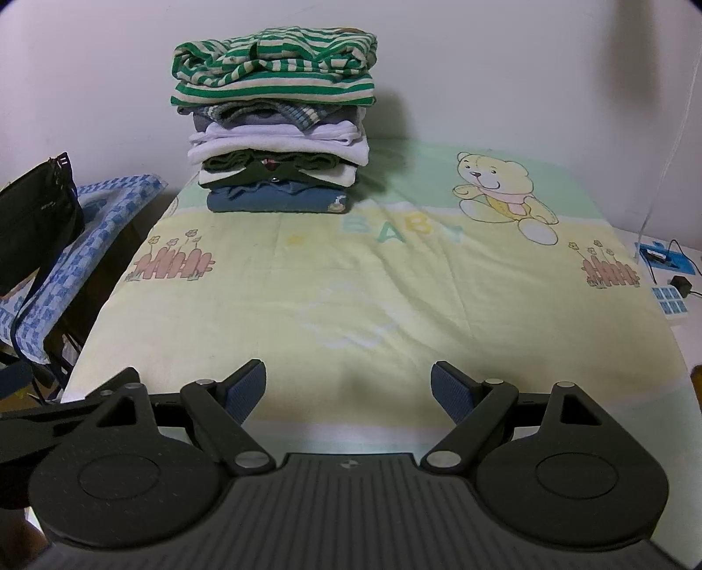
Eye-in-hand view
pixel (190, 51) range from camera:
11.6 in
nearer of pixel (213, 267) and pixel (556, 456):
pixel (556, 456)
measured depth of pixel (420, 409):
10.0 in
